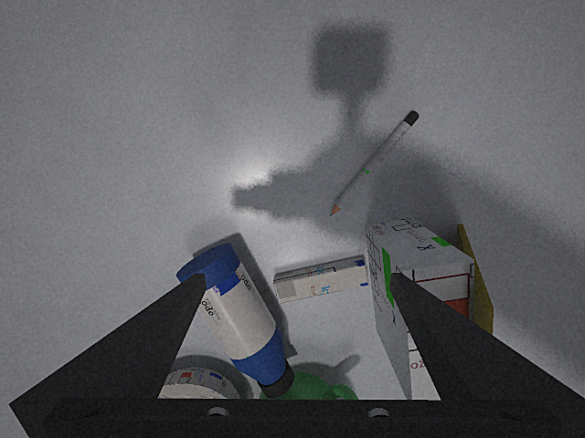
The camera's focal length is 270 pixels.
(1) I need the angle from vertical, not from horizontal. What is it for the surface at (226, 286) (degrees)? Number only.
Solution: 55
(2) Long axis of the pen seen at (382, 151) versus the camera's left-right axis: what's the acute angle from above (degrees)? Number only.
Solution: 53
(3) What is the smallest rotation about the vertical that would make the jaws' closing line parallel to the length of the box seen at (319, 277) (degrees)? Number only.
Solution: 13
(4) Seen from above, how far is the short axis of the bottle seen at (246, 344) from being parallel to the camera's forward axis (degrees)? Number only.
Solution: 65
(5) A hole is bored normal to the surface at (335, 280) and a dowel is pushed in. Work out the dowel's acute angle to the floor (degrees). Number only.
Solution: 90
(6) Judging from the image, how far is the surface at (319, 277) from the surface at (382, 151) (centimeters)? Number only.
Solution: 11
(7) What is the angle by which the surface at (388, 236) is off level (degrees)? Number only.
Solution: 90
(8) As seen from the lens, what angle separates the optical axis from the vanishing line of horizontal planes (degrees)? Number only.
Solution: 74
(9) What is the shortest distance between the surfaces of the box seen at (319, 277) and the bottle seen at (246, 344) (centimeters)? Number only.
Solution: 1
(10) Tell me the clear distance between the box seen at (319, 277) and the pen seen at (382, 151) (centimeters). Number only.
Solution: 4
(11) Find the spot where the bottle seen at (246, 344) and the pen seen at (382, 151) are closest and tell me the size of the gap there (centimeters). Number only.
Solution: 8
